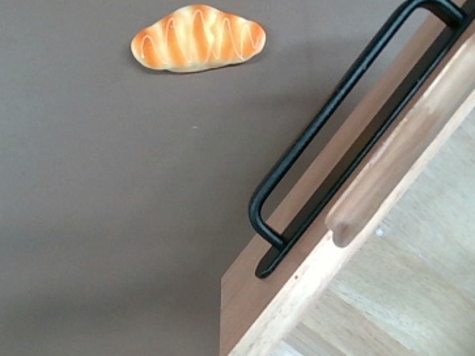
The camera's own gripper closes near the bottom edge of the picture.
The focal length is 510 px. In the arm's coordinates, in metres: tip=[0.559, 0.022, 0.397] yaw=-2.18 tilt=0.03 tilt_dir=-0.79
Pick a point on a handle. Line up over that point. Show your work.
Handle: at (439, 5)
Where the gripper would land: (208, 189)
Error right in the image ≈ 0.128 m
Error up in the image ≈ 0.132 m
Image right, in the arm's axes = (cos(yaw), sin(yaw)) = (cos(-2.18), sin(-2.18)) = (-0.572, -0.820)
Image up, in the arm's axes = (-sin(yaw), cos(yaw)) = (0.820, -0.572)
Move = error right × image right + error up × image up = 0.128 × (-0.572, -0.820) + 0.132 × (0.820, -0.572) = (0.035, -0.180) m
Goal = tip + move = (0.559, 0.022) + (0.035, -0.180) = (0.594, -0.158) m
Length of the move = √(0.035² + (-0.180)²) = 0.183 m
Lined up before moving (within 0.02 m)? 0.183 ≥ 0.02, so no
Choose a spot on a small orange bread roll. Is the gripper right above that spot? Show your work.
Small orange bread roll: at (200, 38)
Where the gripper would land: (208, 189)
Error right in the image ≈ -0.004 m
Error up in the image ≈ 0.153 m
Image right, in the arm's axes = (cos(yaw), sin(yaw)) = (cos(-2.18), sin(-2.18)) = (-0.572, -0.820)
Image up, in the arm's axes = (-sin(yaw), cos(yaw)) = (0.820, -0.572)
Move = error right × image right + error up × image up = -0.004 × (-0.572, -0.820) + 0.153 × (0.820, -0.572) = (0.128, -0.084) m
Goal = tip + move = (0.559, 0.022) + (0.128, -0.084) = (0.687, -0.062) m
Length of the move = √(0.128² + (-0.084)²) = 0.153 m
Lined up (within 0.02 m)? 0.153 ≥ 0.02, so no
